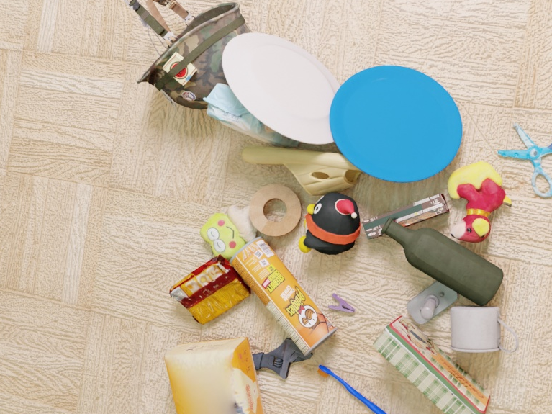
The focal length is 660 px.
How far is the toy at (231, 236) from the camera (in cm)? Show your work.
Edge pixels: (206, 242), (247, 208)
True span across the view ~ 9.9 cm
Apparent span = sqrt((247 - 206)**2 + (242 - 208)**2) = 53 px
Depth = focal length * true span / apparent span = 660 * 9.9 / 53 = 123.3 cm
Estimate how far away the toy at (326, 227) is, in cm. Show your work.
Edge pixels: (305, 222), (361, 222)
True span across the view ~ 9.6 cm
Apparent span = 361 - 305 = 56 px
Depth = focal length * true span / apparent span = 660 * 9.6 / 56 = 113.1 cm
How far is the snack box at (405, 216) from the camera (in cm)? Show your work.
Edge pixels: (362, 231), (446, 201)
True span across the view ~ 15.2 cm
Apparent span = sqrt((446 - 362)**2 + (231 - 201)**2) = 89 px
Depth = focal length * true span / apparent span = 660 * 15.2 / 89 = 112.7 cm
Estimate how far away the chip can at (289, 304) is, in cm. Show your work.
Edge pixels: (243, 246), (320, 344)
True span across the view ~ 22.1 cm
Apparent span = sqrt((320 - 243)**2 + (344 - 246)**2) = 125 px
Depth = focal length * true span / apparent span = 660 * 22.1 / 125 = 116.7 cm
